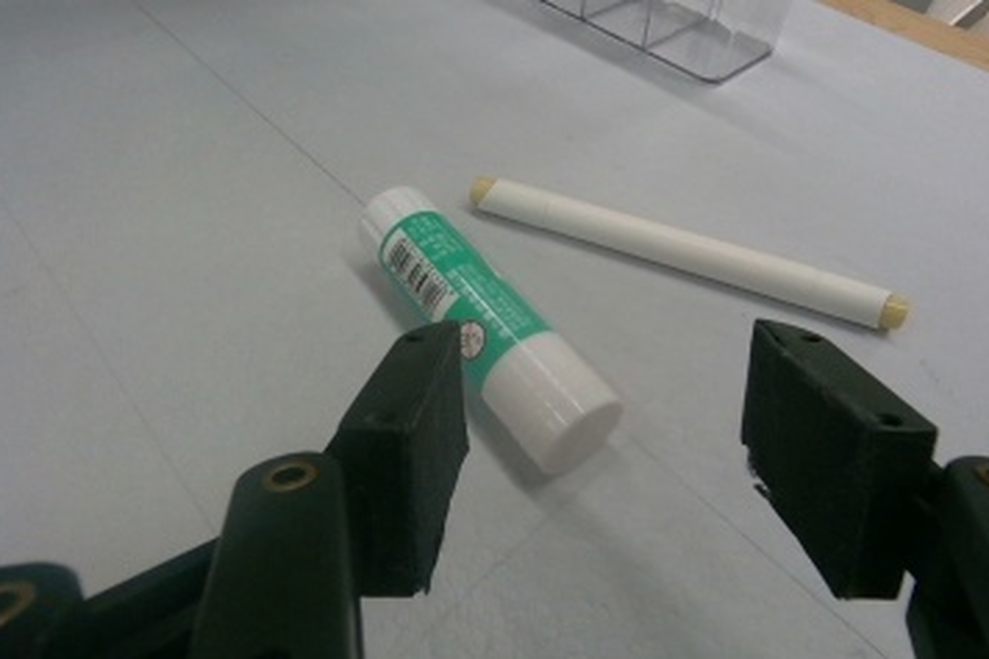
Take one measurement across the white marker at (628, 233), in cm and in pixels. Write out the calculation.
Actual span ≈ 14.5 cm
Edge pixels: (472, 187), (903, 315)
Apparent span = sqrt((903 - 472)^2 + (315 - 187)^2) = 450 px
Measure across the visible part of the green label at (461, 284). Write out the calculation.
Actual span ≈ 2.1 cm
Edge pixels: (427, 316), (485, 264)
Apparent span = sqrt((485 - 427)^2 + (316 - 264)^2) = 78 px
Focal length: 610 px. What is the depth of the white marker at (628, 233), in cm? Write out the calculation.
Depth = focal length * actual span / apparent span = 610 * 14.5 / 450 = 19.7 cm
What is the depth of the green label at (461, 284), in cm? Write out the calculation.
Depth = focal length * actual span / apparent span = 610 * 2.1 / 78 = 16.4 cm
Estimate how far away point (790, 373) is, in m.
0.085
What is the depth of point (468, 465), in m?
0.155
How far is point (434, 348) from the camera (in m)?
0.091
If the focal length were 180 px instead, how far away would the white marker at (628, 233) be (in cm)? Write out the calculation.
Depth = focal length * actual span / apparent span = 180 * 14.5 / 450 = 5.8 cm
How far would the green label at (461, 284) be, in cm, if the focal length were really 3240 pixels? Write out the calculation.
Depth = focal length * actual span / apparent span = 3240 * 2.1 / 78 = 87.2 cm
